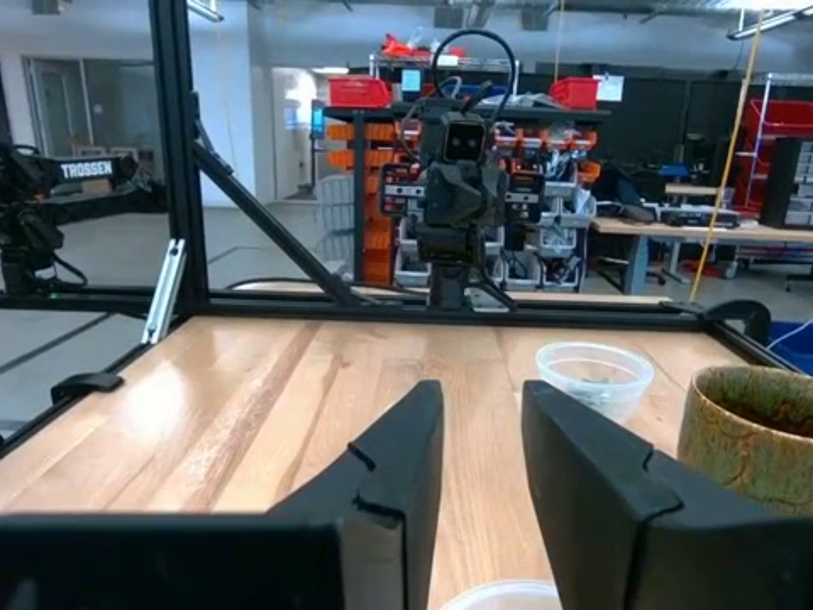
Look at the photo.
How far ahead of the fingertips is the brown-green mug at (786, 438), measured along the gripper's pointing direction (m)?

Approx. 0.136 m.

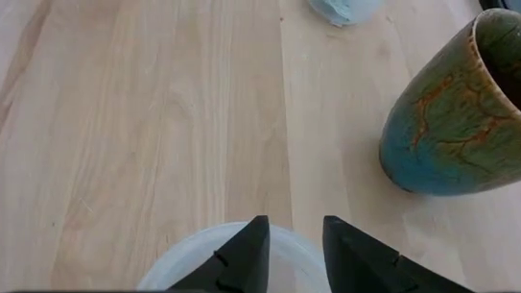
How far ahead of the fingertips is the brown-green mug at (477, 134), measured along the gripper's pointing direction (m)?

Approx. 0.072 m.

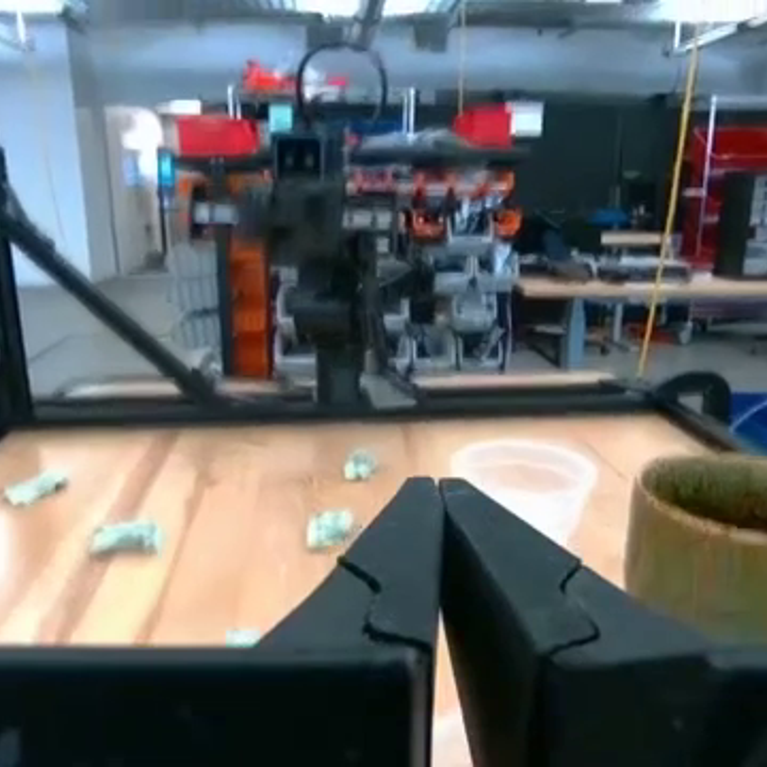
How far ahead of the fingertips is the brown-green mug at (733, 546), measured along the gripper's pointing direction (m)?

Approx. 0.149 m.

